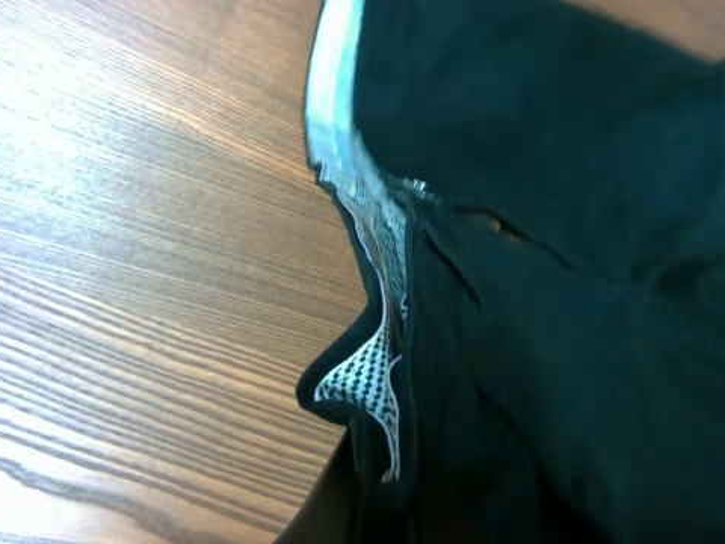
**Do you think the spot at pixel [562, 204] or the spot at pixel [67, 145] is closer to the camera?**
spot at pixel [67, 145]

**how far apart the spot at pixel [319, 331] and the spot at pixel [94, 52]
Answer in cm. Just the number.**
23.1

**Estimate how far from the lens the spot at pixel [298, 375] is. Answer in cm. Just the number.**
34.8

**Looking at this photo, is the spot at pixel [115, 299] or the spot at pixel [669, 236] farther from where the picture was taken?**
spot at pixel [669, 236]

**Compute the depth of the spot at pixel [319, 331] in camera coordinates. Answer in cm. Just the number.**
35.1

**Estimate depth: the spot at pixel [94, 52]. Answer in cm. Just the number.**
31.8

**How much is the distance from the spot at pixel [67, 145] to the spot at pixel [669, 236] (cm)? Just the number.**
45.5

